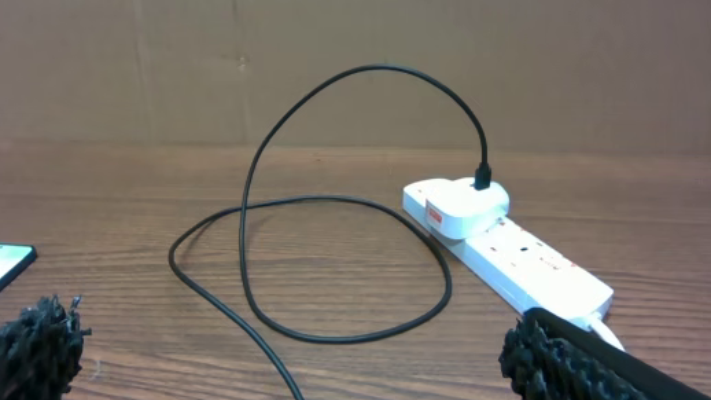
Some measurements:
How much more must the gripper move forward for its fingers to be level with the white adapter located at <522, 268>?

209 mm.

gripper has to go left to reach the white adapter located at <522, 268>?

No.

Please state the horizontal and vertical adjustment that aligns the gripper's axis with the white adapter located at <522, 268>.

Right: 168 mm / down: 144 mm.

